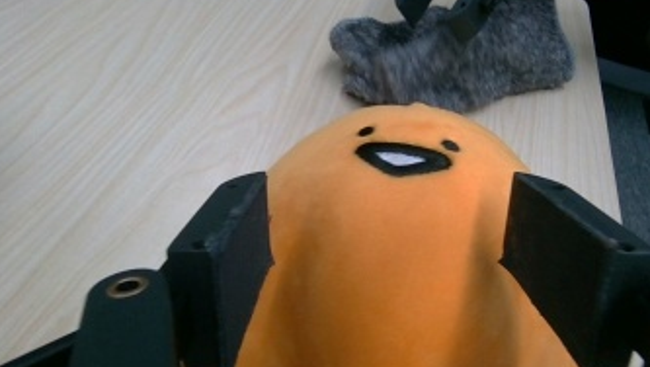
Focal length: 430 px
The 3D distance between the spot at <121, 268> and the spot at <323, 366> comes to 15.5 centimeters.
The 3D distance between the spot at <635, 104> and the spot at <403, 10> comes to 142.9 centimeters.
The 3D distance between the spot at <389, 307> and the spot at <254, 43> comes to 28.9 centimeters.
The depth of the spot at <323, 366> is 9.8 centimeters.
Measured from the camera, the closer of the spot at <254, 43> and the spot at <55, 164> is the spot at <55, 164>.
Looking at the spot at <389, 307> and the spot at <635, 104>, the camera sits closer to the spot at <389, 307>.
